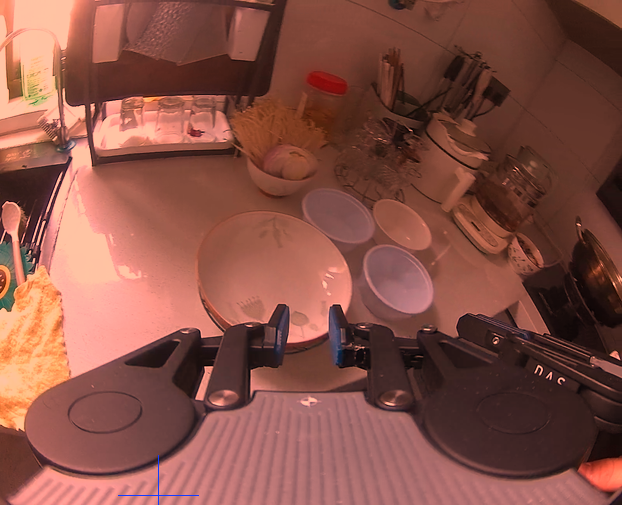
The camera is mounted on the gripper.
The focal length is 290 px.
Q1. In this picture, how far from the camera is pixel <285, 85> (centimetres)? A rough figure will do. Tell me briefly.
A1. The distance between the lens and pixel <285, 85> is 61 cm.

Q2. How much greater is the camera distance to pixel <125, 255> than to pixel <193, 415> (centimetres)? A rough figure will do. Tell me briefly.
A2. The difference in camera distance, pixel <125, 255> minus pixel <193, 415>, is 28 cm.

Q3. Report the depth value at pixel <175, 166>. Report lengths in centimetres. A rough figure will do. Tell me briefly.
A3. The z-distance from the camera to pixel <175, 166> is 47 cm.

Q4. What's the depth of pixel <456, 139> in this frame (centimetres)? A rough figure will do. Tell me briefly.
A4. From where the picture was taken, pixel <456, 139> is about 59 cm away.

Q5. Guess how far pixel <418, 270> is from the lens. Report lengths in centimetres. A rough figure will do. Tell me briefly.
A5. In this image, the depth of pixel <418, 270> is roughly 44 cm.

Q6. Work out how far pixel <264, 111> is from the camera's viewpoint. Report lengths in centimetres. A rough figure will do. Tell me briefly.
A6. In this image, the depth of pixel <264, 111> is roughly 45 cm.

